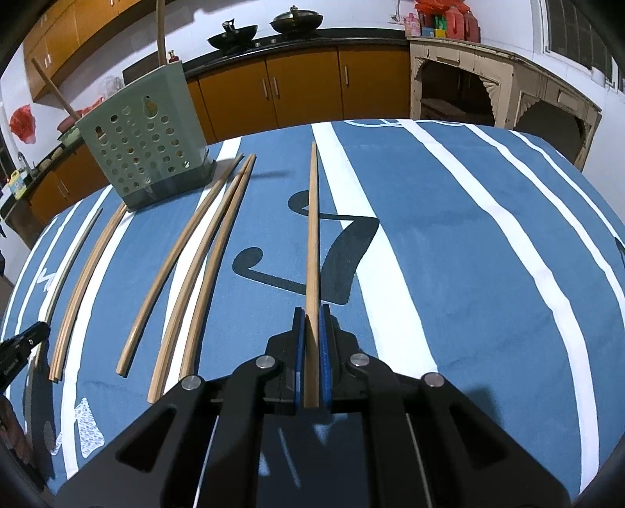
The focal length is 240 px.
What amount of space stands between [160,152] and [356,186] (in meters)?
0.21

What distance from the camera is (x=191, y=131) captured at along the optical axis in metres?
0.20

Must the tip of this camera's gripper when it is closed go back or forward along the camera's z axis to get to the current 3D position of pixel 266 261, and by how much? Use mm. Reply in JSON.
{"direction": "forward", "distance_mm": 35}

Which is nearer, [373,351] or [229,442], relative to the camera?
[229,442]

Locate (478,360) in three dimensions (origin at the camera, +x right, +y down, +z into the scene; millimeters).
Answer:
(92, 59, 100)

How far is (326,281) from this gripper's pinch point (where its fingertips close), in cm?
2.9

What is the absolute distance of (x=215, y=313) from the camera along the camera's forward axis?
0.14m

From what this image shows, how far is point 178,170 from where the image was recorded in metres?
0.23

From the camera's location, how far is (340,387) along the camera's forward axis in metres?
0.07

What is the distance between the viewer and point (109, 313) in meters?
0.15

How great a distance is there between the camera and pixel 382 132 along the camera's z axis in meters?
0.29

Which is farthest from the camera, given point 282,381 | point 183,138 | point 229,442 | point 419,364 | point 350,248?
point 183,138

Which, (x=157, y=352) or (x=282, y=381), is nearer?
(x=282, y=381)

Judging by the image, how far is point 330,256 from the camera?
0.525 feet

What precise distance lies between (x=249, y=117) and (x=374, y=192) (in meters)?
1.28

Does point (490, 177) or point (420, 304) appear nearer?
point (420, 304)

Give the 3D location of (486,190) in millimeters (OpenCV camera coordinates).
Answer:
(177, -64, 191)

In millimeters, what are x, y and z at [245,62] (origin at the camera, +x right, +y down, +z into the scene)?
(-348, -998, 928)

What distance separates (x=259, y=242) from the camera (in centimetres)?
17.7

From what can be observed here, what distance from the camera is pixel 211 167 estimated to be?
0.851 feet

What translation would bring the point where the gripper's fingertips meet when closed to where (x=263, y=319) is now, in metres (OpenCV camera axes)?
(-0.030, 0.002, 0.007)

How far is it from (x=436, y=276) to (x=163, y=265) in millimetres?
202

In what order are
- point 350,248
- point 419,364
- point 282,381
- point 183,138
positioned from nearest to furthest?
point 282,381, point 419,364, point 350,248, point 183,138

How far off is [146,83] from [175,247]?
6.36 inches

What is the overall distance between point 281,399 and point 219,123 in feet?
4.82

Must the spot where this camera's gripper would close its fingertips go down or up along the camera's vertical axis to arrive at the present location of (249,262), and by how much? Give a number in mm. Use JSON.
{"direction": "up", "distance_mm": 30}

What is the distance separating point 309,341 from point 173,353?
88 mm
